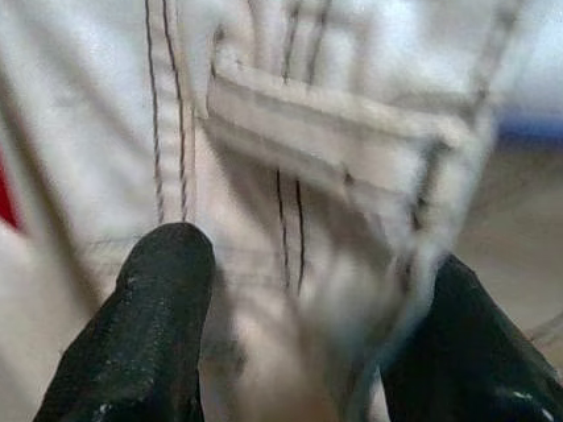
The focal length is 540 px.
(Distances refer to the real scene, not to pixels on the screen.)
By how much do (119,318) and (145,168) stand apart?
0.189 feet

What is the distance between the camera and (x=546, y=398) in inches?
2.50

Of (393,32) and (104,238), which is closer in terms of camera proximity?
(393,32)

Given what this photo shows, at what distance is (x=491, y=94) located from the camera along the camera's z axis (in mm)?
71

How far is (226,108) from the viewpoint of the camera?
3.95 inches

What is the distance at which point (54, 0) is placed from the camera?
0.114 metres

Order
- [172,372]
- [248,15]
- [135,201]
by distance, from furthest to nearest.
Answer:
[135,201] > [248,15] > [172,372]

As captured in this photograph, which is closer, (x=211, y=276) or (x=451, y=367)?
(x=451, y=367)

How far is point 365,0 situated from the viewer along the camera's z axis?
0.077 m

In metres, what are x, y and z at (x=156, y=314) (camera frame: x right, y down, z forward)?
(-0.016, 0.013, 0.067)

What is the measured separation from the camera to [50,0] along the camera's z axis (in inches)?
4.52

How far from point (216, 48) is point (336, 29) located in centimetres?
2.6

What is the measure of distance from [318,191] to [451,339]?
0.030 meters

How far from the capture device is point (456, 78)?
0.071m

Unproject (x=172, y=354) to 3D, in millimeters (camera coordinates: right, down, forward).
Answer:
(-13, 17, 64)

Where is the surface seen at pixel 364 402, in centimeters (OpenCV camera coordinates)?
(1.4, 3.2, 9.0)

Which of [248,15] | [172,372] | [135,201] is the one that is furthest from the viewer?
[135,201]

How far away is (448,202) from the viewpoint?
6.8 cm

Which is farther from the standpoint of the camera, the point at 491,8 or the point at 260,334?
the point at 260,334

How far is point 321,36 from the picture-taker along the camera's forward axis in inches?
3.19

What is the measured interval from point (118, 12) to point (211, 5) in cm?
2.5

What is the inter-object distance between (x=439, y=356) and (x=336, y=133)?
33mm
